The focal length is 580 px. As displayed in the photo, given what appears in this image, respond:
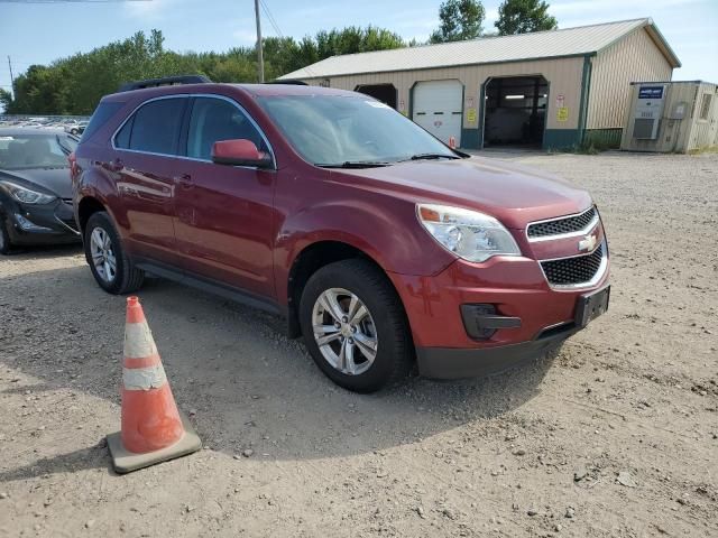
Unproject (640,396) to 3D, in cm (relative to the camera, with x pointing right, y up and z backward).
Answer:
(169, -77, -346)

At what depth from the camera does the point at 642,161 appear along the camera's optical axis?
18.4 m

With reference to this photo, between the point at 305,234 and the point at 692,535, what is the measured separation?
2.44m

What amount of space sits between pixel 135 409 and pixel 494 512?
1810mm

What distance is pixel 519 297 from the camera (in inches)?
119

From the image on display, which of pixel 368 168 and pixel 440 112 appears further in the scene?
pixel 440 112

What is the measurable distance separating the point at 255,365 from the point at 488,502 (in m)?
1.97

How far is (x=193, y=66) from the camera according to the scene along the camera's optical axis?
63.8 meters

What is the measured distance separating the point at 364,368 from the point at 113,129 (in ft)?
11.6

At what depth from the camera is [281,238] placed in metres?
3.70

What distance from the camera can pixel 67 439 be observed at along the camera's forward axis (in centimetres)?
312

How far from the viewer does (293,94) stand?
4.31m

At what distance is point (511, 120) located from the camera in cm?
2858

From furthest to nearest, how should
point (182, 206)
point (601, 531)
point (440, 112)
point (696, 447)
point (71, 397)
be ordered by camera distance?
point (440, 112)
point (182, 206)
point (71, 397)
point (696, 447)
point (601, 531)

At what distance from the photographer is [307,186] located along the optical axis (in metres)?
3.58

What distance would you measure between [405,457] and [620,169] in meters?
15.2

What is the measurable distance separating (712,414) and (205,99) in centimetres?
401

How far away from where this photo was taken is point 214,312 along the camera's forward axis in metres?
5.10

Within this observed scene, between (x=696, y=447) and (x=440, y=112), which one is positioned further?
(x=440, y=112)

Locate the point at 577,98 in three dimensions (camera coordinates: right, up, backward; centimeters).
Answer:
(828, 649, -2183)

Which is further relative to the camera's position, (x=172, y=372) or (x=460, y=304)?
(x=172, y=372)

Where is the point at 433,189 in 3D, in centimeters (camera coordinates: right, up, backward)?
(42, 45, -326)

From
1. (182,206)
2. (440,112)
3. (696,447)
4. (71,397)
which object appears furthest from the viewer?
(440,112)
